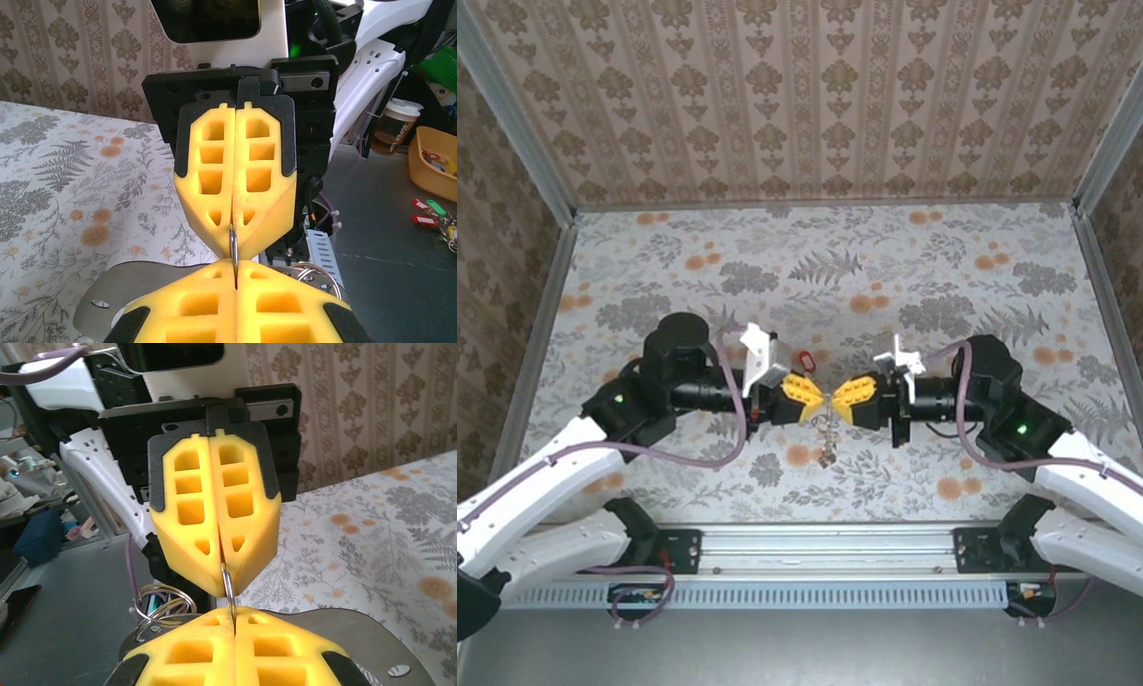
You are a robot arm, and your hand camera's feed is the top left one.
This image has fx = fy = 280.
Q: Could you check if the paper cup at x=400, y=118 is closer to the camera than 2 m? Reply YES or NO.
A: YES
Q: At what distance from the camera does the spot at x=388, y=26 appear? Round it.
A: 0.33 m
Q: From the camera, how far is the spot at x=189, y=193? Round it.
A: 0.11 m
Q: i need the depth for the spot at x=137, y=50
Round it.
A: 0.64 m
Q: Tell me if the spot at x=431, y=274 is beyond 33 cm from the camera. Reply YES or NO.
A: YES
